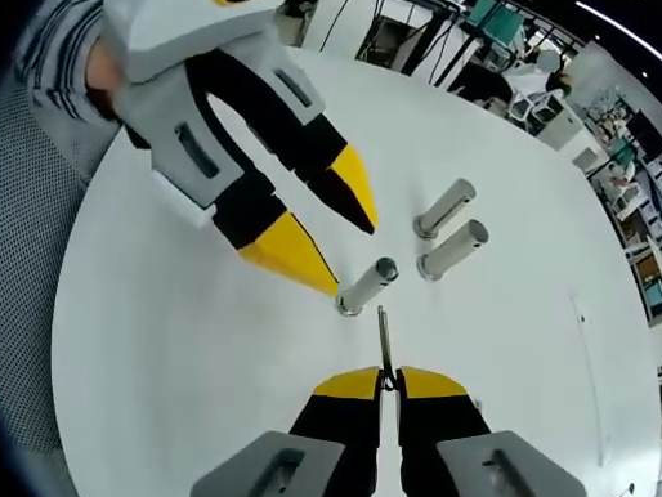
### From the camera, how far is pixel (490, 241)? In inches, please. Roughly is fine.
approximately 10 inches

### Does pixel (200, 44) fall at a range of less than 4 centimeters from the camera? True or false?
false

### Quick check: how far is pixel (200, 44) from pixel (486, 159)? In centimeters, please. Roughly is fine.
approximately 41 centimeters

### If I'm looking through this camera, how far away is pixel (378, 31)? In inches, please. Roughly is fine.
approximately 65 inches

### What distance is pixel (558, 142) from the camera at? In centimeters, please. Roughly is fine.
approximately 210 centimeters

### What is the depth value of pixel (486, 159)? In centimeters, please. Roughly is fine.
approximately 35 centimeters

